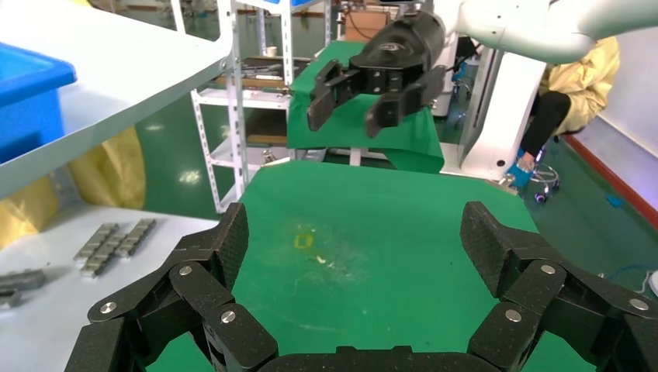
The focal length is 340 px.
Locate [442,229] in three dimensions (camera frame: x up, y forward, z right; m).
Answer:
(-0.077, 0.657, 0.220)

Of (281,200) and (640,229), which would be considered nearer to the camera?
(281,200)

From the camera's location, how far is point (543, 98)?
2132 millimetres

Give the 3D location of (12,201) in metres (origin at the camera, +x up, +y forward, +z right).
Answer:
(-0.024, 0.725, -0.686)

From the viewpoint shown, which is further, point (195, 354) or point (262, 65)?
point (262, 65)

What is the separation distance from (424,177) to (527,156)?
1736mm

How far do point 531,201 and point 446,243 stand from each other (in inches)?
91.10

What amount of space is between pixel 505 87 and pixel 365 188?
163.6 cm

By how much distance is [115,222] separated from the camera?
2.672 feet

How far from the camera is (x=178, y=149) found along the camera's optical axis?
270.5 cm

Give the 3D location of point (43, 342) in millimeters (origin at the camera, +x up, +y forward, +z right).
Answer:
(-253, 557, -477)

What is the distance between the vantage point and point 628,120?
107.59 inches

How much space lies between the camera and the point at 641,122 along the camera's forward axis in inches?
102.62

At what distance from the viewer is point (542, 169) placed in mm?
2926

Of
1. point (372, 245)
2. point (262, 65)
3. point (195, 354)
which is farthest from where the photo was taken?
point (262, 65)

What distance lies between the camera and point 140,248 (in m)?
0.746

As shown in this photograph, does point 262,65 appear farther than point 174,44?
Yes

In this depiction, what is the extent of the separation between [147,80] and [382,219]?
464mm

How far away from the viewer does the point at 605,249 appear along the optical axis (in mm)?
2115

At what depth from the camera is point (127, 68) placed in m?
0.484

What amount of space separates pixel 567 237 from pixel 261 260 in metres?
2.343

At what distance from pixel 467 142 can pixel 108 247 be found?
2182 millimetres

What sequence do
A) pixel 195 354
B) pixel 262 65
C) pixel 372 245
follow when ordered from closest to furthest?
1. pixel 195 354
2. pixel 372 245
3. pixel 262 65
